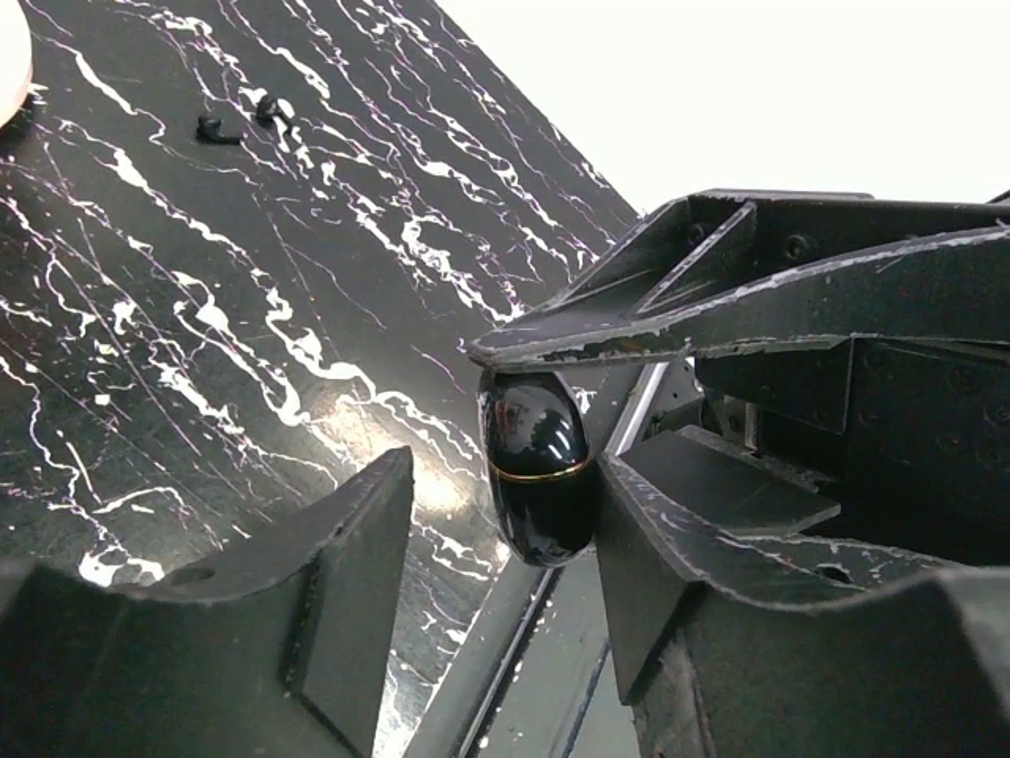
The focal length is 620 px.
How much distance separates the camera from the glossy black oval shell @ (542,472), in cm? The camera is 12.7 cm from the glossy black oval shell @ (542,472).
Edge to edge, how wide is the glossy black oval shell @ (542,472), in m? Looks like 0.022 m.
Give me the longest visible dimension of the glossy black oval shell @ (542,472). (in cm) Approximately 4.4 cm.
